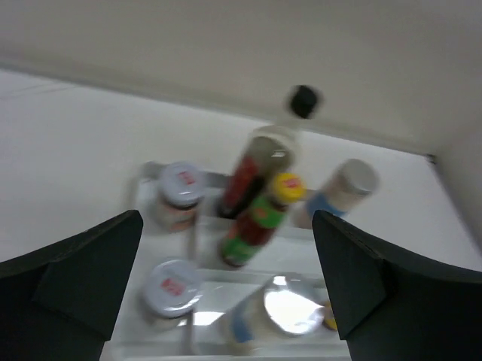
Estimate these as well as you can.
Q: Would the gripper still be short of the yellow-capped bottle at (254, 226) after advancing 200 mm in the direction it points? Answer in JSON.
A: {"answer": false}
Q: Is the white divided tray at (196, 338) positioned to the left or right of the gripper in this frame? Answer in JSON.
A: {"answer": "left"}
Q: How far is it, along the gripper's heading, from the fingertips to the tall bottle at (272, 152) (millimetres)? No need to be exact. Answer in JSON.
A: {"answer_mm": 169}
Q: Distance between end-effector fingertips and the silver-lidded jar at (283, 311) (millimetres)? No need to be exact. Answer in JSON.
A: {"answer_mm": 165}
Q: The tall bottle at (272, 152) sideways from the fingers: how far (millimetres)? No need to be exact. Answer in JSON. Use signs: + is left.
A: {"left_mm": -48}
Q: Say whether the arm needs to shift left or right to align with the yellow-capped bottle at (254, 226). Answer in JSON.
A: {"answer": "right"}
